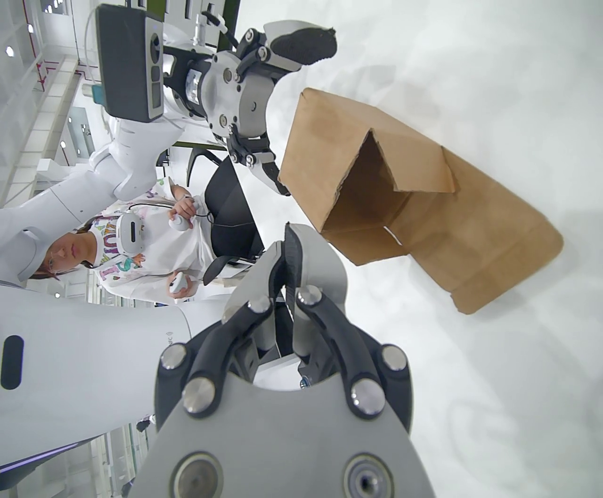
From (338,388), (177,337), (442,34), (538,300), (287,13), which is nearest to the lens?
(338,388)

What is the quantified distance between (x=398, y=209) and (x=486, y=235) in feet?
0.233

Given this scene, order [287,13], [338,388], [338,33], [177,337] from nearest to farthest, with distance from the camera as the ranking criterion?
[338,388] < [338,33] < [287,13] < [177,337]

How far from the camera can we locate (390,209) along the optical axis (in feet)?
0.689

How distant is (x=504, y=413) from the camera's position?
0.472 feet

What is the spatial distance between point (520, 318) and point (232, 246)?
2.558 feet

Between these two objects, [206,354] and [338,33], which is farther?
[338,33]

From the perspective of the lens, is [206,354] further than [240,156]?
No

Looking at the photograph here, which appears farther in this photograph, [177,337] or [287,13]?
[177,337]

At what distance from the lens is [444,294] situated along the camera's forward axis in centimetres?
17.7

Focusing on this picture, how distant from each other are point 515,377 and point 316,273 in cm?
16.9

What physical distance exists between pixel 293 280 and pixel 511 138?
0.519ft

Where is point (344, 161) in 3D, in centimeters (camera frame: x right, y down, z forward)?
(3.0, -4.7, 14.6)

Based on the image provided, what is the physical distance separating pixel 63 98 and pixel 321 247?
7.000 metres

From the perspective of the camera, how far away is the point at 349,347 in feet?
0.226

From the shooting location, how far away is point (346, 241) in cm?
18.3

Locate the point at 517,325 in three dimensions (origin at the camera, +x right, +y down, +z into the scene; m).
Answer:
(0.144, 0.060, 0.136)

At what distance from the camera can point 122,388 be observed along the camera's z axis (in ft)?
1.131

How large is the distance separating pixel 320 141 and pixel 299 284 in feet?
0.372

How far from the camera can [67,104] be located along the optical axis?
169.42 inches

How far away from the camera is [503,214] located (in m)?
0.139

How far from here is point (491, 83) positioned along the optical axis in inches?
5.27

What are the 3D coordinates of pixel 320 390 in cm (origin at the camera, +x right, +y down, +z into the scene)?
(0.6, 4.4, 6.1)
